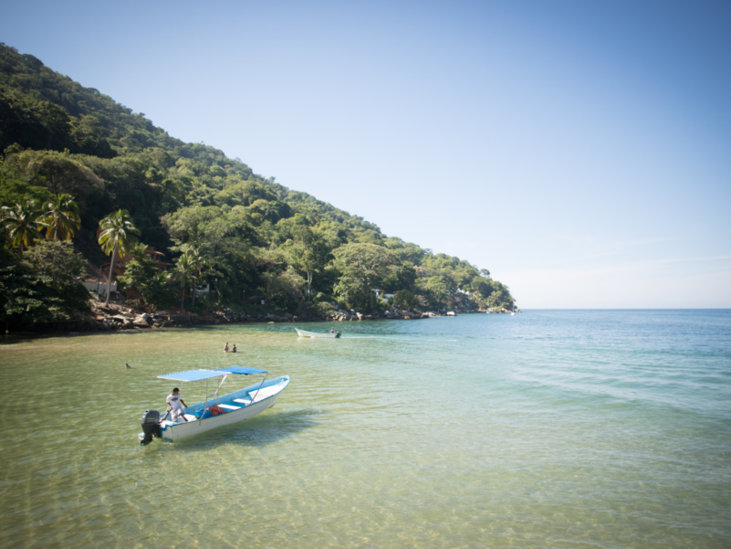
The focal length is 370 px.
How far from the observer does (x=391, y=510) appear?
326 inches

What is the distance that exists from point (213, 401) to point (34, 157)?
50600mm

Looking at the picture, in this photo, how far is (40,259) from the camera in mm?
34041

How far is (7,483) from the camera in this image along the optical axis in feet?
29.5

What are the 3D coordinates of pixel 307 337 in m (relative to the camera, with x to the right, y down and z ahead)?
(-6.52, 7.08, 42.19)

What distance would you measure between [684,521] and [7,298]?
4112cm

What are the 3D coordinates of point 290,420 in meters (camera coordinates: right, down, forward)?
(-2.78, 5.46, 14.06)

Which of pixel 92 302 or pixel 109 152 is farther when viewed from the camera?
pixel 109 152

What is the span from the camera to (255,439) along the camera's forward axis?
12.2m

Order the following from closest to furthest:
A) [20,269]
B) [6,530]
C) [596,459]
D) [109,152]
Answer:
[6,530] → [596,459] → [20,269] → [109,152]

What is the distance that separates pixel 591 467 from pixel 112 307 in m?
48.1

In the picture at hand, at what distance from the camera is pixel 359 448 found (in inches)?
453

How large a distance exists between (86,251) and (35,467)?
53.3 m

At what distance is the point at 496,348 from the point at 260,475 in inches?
1255

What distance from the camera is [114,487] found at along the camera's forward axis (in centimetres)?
900

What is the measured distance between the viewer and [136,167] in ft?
222

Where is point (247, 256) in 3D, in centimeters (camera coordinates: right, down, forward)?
(-2102, -323, 6765)

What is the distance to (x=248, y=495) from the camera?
8.81m

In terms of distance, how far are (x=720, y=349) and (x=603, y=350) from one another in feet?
38.4

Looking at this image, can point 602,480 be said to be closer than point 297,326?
Yes

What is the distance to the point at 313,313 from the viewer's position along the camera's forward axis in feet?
233

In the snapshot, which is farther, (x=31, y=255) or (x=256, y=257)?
(x=256, y=257)

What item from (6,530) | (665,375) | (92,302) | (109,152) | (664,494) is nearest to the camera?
(6,530)
